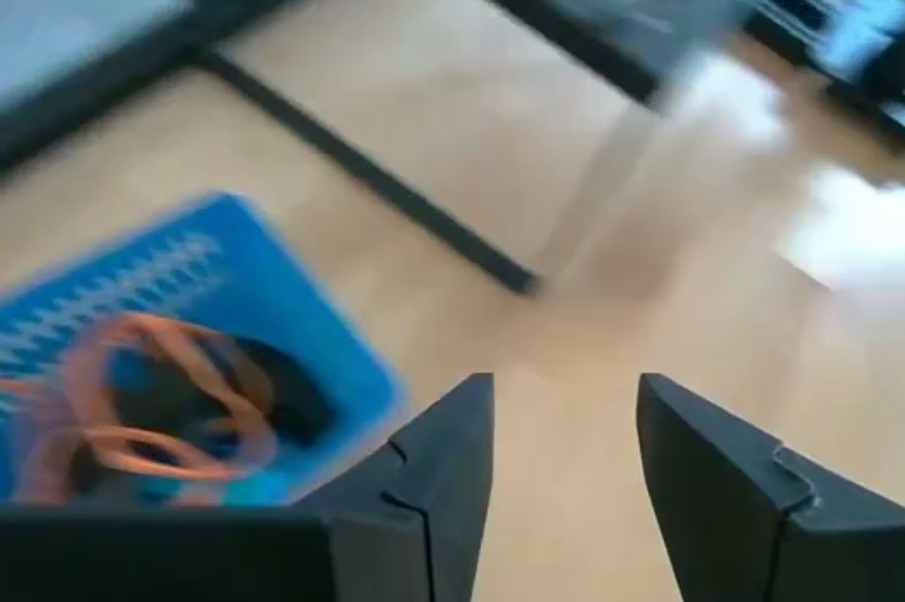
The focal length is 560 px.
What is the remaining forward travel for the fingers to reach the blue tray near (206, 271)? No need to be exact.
13cm
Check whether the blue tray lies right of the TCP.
Nope
